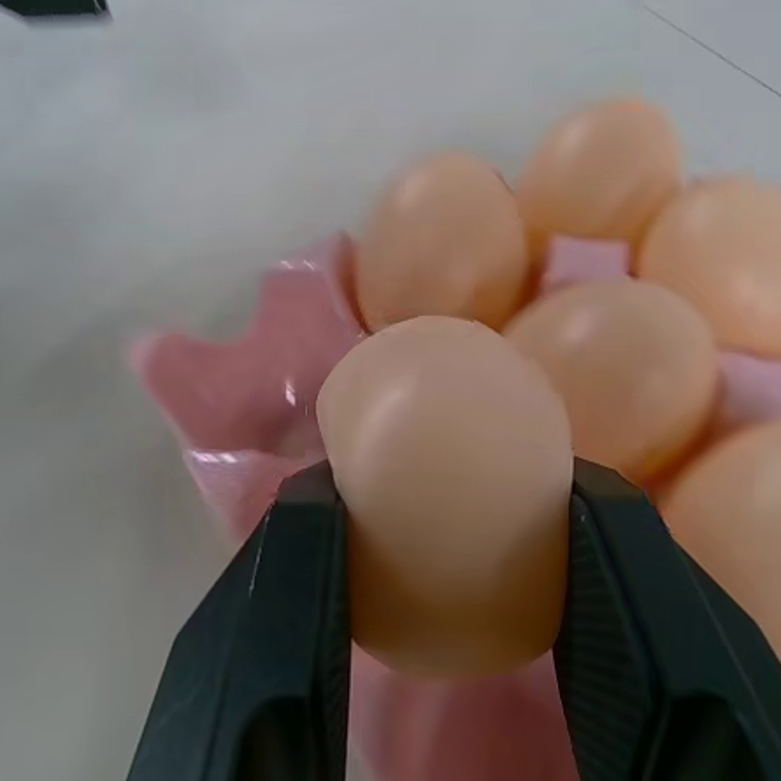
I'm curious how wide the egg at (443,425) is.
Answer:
2.5 cm.
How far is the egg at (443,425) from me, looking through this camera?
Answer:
7.5 cm.
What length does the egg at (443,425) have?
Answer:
4.4 cm.
